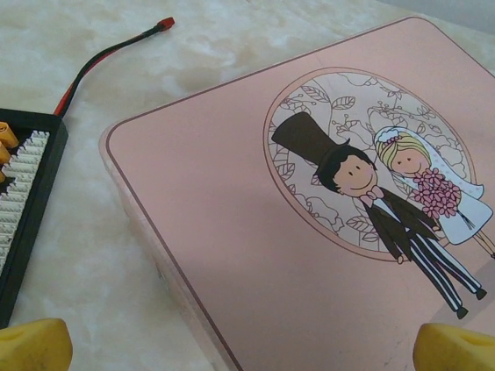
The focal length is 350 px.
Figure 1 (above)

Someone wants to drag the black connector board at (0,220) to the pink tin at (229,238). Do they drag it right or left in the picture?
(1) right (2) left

(1) right

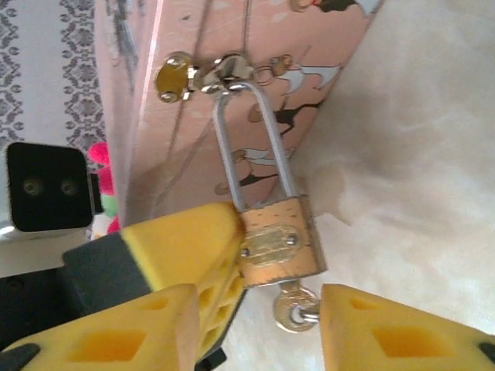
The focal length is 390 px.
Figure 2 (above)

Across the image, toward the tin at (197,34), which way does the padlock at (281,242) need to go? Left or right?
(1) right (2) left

(2) left

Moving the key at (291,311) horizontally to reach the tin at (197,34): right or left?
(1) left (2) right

(1) left

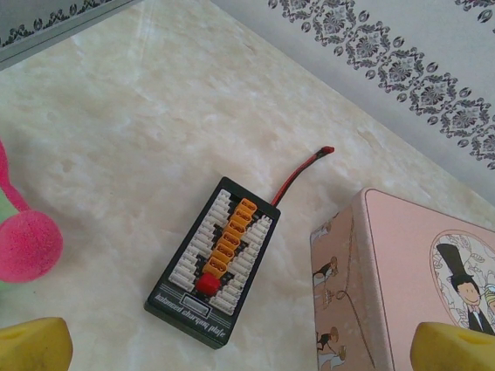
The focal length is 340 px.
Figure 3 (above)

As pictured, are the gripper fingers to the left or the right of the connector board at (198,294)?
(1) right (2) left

(1) right

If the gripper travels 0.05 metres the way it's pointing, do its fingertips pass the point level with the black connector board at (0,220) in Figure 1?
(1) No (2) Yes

(1) No

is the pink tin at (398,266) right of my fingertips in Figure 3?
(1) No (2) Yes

(2) Yes

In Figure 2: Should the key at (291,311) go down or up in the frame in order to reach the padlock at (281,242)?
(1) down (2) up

(2) up

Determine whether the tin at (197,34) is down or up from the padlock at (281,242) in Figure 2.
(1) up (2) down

(1) up

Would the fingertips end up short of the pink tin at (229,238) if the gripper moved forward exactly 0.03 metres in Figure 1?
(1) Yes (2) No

(1) Yes

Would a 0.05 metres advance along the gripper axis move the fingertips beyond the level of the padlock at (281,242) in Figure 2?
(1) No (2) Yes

(2) Yes

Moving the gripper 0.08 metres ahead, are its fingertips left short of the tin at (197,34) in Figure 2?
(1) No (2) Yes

(1) No

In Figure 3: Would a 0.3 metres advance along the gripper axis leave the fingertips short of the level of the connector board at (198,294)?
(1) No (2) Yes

(1) No

